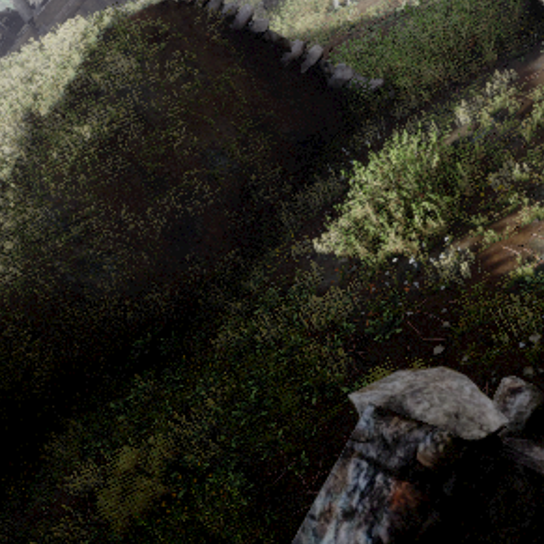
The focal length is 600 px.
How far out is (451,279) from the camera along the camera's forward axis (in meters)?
5.62

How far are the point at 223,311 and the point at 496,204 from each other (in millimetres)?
3377

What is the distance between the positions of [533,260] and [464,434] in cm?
383

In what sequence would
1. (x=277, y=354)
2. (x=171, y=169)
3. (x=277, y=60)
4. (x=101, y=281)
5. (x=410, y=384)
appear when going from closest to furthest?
1. (x=410, y=384)
2. (x=277, y=354)
3. (x=101, y=281)
4. (x=171, y=169)
5. (x=277, y=60)

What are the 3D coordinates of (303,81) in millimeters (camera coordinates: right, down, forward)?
(480, -2580, 8692)

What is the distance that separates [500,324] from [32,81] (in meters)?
7.12

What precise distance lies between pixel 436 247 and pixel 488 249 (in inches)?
23.0

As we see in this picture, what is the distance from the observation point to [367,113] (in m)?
9.03

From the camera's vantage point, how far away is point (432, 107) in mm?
8315

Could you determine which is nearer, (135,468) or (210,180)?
(135,468)

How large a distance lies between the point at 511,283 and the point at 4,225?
19.2ft

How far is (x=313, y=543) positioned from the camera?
1.87 metres

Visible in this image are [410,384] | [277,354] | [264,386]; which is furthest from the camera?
[277,354]

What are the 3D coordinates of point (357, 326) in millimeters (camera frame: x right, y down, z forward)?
(872, 556, 5891)

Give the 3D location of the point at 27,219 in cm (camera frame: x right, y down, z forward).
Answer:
(-290, -58, 755)

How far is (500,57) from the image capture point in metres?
8.23

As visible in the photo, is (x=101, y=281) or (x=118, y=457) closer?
(x=118, y=457)

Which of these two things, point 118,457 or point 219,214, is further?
point 219,214

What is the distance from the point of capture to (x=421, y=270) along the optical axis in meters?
5.99

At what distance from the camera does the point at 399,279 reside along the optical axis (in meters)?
6.07

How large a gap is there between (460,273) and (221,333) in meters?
2.80

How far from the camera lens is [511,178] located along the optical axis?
6.27 metres

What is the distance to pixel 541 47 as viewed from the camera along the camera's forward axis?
306 inches
